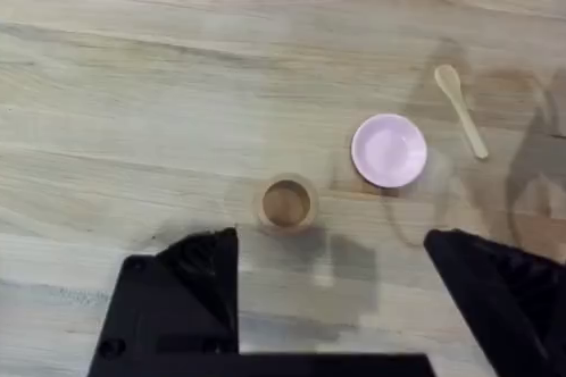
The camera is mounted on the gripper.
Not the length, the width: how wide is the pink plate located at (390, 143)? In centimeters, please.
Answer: 7.9 cm.
